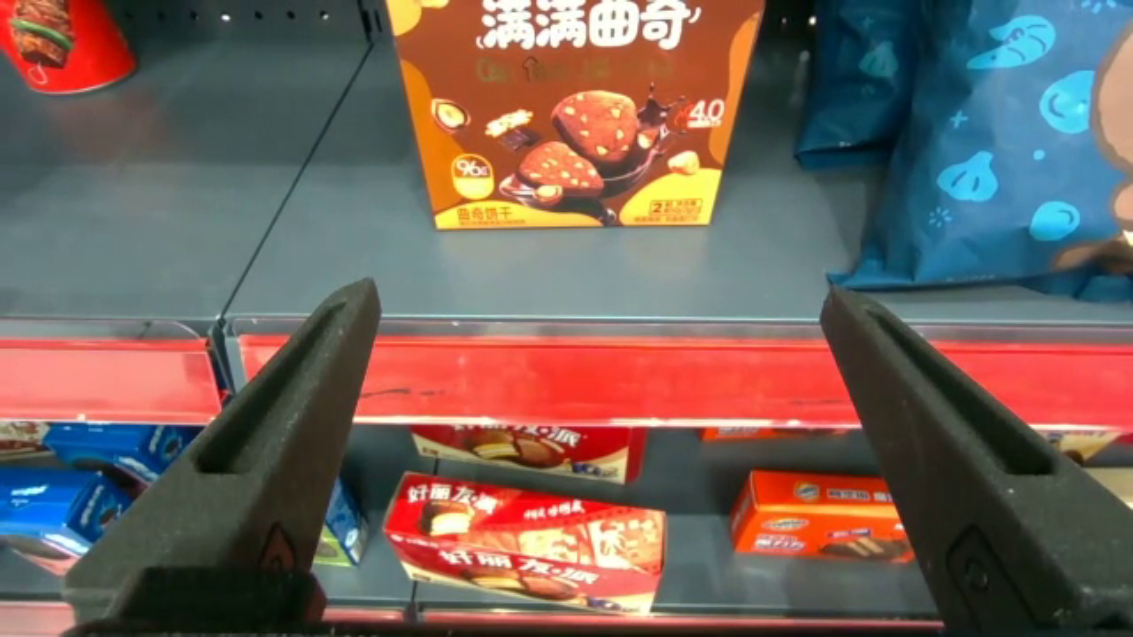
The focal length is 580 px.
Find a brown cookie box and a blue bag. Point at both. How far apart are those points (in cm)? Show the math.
Brown cookie box: at (585, 107), depth ≈ 22.4 cm
Blue bag: at (992, 144), depth ≈ 20.4 cm
Gap in the image plane ≈ 14.5 cm
Depth gap = 22.4 - 20.4 = 2.0 cm
Distance = √(gap in the image plane² + depth gap²) = √(14.5² + 2.0²) = 14.6 cm
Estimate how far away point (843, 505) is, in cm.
51.4
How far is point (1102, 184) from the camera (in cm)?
19.5
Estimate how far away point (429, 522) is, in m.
0.495
